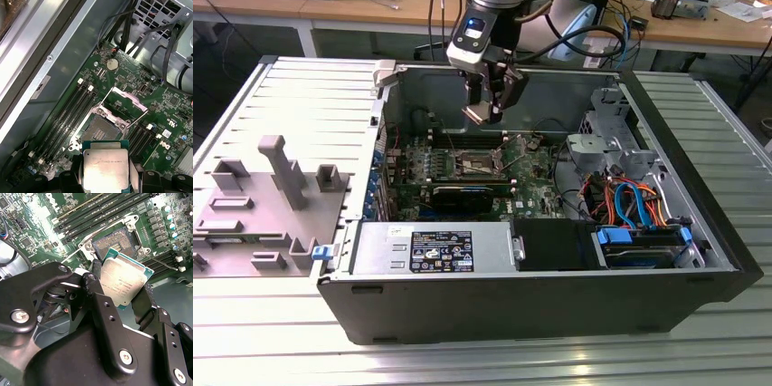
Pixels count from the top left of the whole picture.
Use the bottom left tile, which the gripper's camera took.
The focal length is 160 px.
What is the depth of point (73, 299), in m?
0.112
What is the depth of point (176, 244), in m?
0.258
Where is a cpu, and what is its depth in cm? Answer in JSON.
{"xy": [124, 282], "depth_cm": 14.5}
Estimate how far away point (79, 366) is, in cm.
5.9
